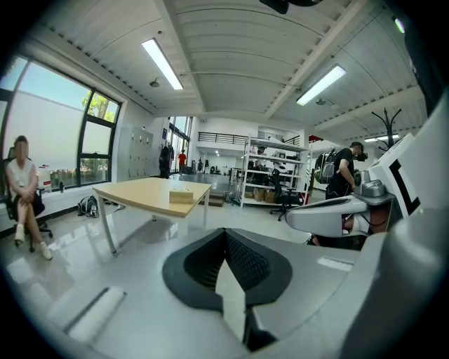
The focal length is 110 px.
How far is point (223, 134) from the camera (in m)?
4.870
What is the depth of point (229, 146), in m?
4.981
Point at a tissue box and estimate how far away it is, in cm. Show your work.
Location: (181, 196)
Opposite edges: (169, 196), (193, 196)
Span in the image = 193 - 169 = 24 px
True span ≈ 15.8 cm
Distance from the camera = focal length × true span / span in the image = 110 × 15.8 / 24 = 72.4 cm
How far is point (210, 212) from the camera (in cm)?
223.0
